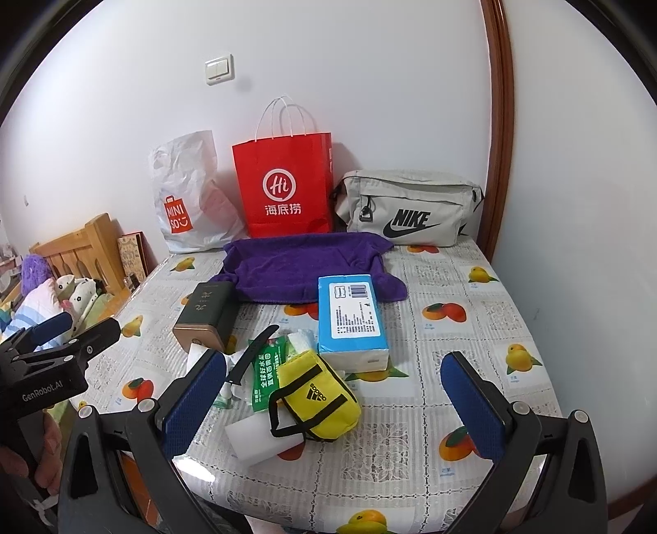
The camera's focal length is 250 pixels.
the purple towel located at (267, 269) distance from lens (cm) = 55
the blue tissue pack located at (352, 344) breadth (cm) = 9
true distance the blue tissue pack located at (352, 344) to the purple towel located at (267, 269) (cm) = 31
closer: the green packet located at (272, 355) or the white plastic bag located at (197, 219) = green packet
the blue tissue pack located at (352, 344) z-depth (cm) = 31
